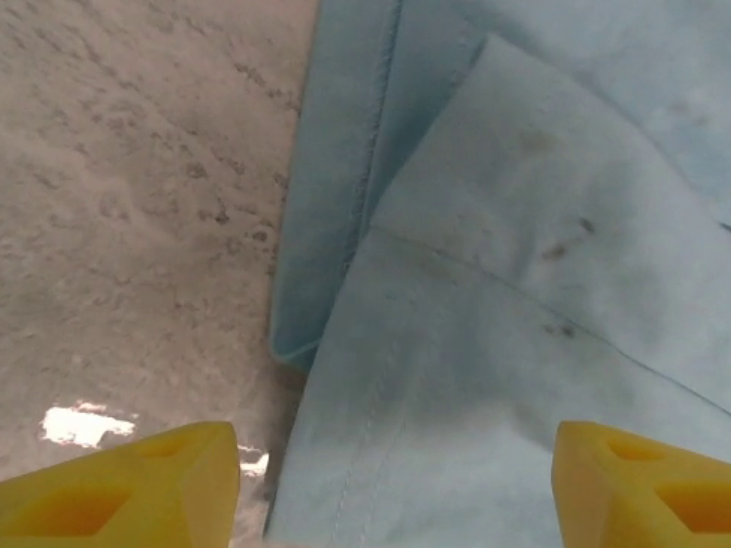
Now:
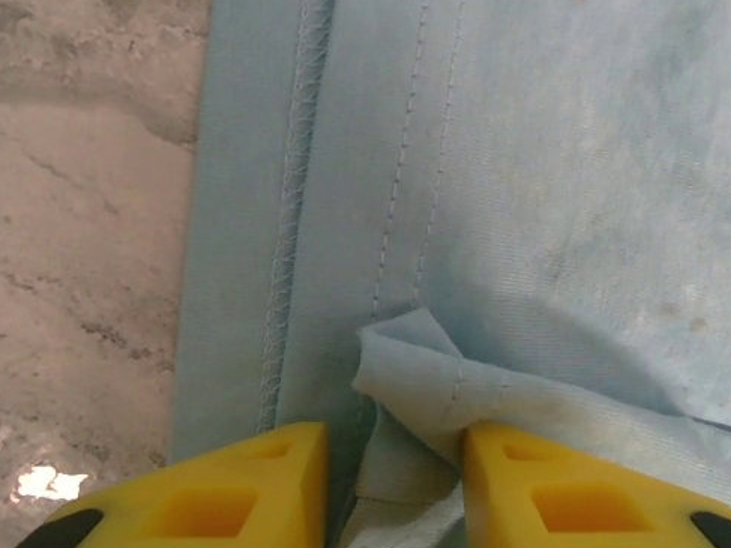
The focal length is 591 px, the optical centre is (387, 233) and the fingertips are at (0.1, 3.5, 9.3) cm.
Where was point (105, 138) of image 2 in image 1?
out of view
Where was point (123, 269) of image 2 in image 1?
[267, 24]
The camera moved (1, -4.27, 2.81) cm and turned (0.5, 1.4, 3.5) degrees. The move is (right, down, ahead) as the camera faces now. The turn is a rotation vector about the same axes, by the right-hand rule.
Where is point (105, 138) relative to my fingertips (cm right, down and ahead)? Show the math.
Match in image 1: out of view, so can't triangulate
Depth by eye ≈ 8.2 cm
Right of the camera = (x - centre x) · depth / focal length = (105 - 387) · 8.2 / 591 = -3.9 cm
Down from the camera = (y - centre y) · depth / focal length = (138 - 233) · 8.2 / 591 = -1.3 cm
Offset = (right, down, depth) - fingertips = (-3.9, -1.3, 8.2) - (0.1, 3.5, 9.3) = (-4.0, -4.8, -1.1) cm
Between the fingers? no
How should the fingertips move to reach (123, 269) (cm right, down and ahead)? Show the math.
Match in image 1: (267, 24)
Lens distortion: small
With the camera's turn undone = (267, 24) rotated by (-0.5, -1.4, -3.5) degrees = (240, 37)
Disparity in y = 37 - 269 = -232 px
Pixels from centre = 37 - 233 = -196 px
Depth = (focal length · move down - pixels from centre · move ahead) / disparity = (591 · (-4.27) - (-196) · 2.81) / (-232) = (-2523.57 - (-550.76)) / (-232) = -1972.81 / (-232) = 8.5 cm
Right of the camera = (x - centre x) · depth / focal length = (123 - 387) · 8.5 / 591 = -3.8 cm
Down from the camera = (y - centre y) · depth / focal length = (269 - 233) · 8.5 / 591 = 0.5 cm
Offset = (right, down, depth) - fingertips = (-3.8, 0.5, 8.5) - (0.1, 3.5, 9.3) = (-3.9, -3.0, -0.8) cm
Between the fingers? no
